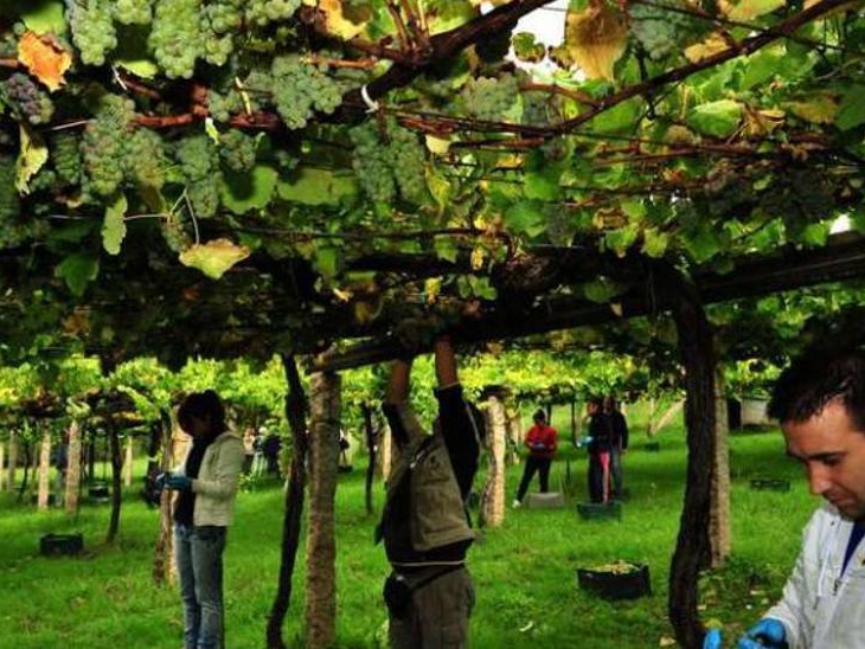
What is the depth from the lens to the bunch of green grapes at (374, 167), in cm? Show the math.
Opposite edges: (360, 124), (384, 203)
True size across the line of sight ≈ 20.3 cm
Size in the image = sqrt((384 - 360)^2 + (203 - 124)^2) = 83 px
Focal length ≈ 910 px
Distance from the camera = focal length * true size / size in the image = 910 * 20.3 / 83 = 222.6 cm
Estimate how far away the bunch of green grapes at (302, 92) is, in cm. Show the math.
Opposite edges: (271, 92), (344, 92)
True size across the line of sight ≈ 15.1 cm
Size in the image = 344 - 271 = 73 px
Distance from the camera = focal length * true size / size in the image = 910 * 15.1 / 73 = 188.2 cm
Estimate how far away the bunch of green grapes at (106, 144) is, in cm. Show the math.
Opposite edges: (114, 94), (99, 195)
True size across the line of sight ≈ 21.3 cm
Size in the image = sqrt((114 - 99)^2 + (195 - 94)^2) = 102 px
Distance from the camera = focal length * true size / size in the image = 910 * 21.3 / 102 = 190.0 cm
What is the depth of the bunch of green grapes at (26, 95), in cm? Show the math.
Opposite edges: (9, 75), (46, 123)
True size across the line of sight ≈ 11.9 cm
Size in the image = sqrt((46 - 9)^2 + (123 - 75)^2) = 61 px
Distance from the camera = focal length * true size / size in the image = 910 * 11.9 / 61 = 177.5 cm
